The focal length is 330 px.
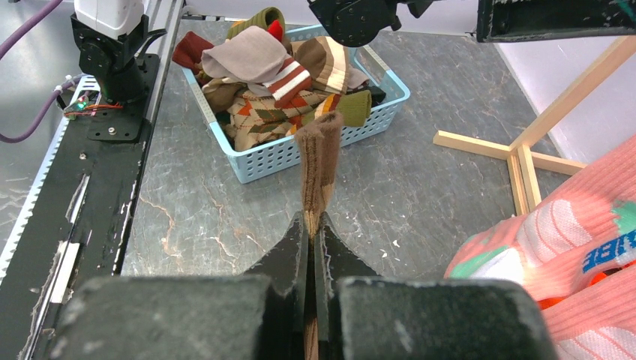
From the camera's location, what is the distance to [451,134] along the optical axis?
1.785 ft

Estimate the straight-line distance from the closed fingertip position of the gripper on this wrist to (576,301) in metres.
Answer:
0.171

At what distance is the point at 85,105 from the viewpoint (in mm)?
494

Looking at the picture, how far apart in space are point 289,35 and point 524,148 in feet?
1.393

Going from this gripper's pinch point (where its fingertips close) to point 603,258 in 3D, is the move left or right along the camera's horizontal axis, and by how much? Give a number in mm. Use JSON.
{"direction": "right", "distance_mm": 160}

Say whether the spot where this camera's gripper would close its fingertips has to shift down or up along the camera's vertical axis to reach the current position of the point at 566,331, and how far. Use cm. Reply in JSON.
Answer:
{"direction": "down", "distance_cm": 7.9}

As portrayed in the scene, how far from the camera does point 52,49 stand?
1.848 feet

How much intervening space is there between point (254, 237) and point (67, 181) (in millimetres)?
263

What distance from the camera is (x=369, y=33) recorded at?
0.319 m

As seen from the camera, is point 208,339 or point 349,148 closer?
point 208,339

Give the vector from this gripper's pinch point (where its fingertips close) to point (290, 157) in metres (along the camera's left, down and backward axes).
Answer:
(0.035, -0.050, -0.313)

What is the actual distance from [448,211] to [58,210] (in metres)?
0.533

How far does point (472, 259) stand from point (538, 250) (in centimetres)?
6.6

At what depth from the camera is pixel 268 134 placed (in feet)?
1.439

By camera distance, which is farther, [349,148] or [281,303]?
[349,148]

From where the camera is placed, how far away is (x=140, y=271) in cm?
38.6

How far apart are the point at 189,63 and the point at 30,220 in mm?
285

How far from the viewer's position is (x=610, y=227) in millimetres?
189

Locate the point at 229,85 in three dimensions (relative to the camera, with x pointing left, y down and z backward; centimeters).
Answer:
(12.2, -13.4, -45.2)

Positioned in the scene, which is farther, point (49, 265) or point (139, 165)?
point (139, 165)

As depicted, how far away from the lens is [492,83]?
0.671 m

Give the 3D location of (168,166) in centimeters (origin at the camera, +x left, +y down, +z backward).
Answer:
(21.5, -2.2, -46.9)

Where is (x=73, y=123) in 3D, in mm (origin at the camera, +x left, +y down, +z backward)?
(364, -86, -480)

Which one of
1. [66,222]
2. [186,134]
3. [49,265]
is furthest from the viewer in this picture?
[186,134]

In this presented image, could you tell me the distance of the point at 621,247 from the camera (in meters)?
0.169

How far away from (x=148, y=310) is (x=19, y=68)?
71.3 centimetres

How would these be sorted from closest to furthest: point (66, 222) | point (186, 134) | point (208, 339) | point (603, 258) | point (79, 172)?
1. point (208, 339)
2. point (603, 258)
3. point (66, 222)
4. point (79, 172)
5. point (186, 134)
